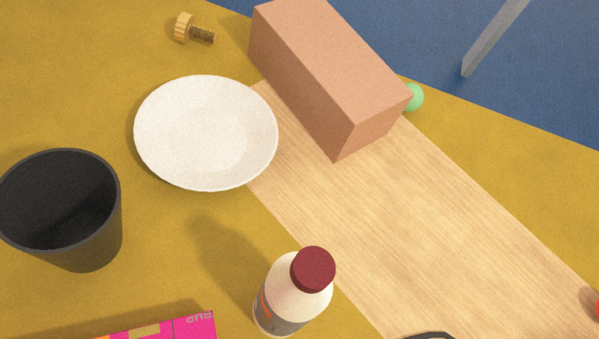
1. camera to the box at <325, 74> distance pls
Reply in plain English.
Depth: 45.8 cm.
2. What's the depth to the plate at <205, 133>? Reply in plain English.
I'd estimate 48.0 cm.
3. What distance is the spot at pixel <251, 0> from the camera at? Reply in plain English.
That's 191.2 cm.
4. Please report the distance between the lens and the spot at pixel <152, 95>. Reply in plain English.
Roughly 46.6 cm from the viewpoint.
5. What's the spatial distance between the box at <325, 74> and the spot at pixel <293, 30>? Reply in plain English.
Just about 7.3 cm.
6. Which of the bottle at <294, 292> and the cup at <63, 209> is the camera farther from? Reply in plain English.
The farther one is the cup.
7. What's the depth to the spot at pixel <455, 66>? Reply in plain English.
It's about 198.7 cm away.
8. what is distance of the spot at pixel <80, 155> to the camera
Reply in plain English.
About 33.7 cm.
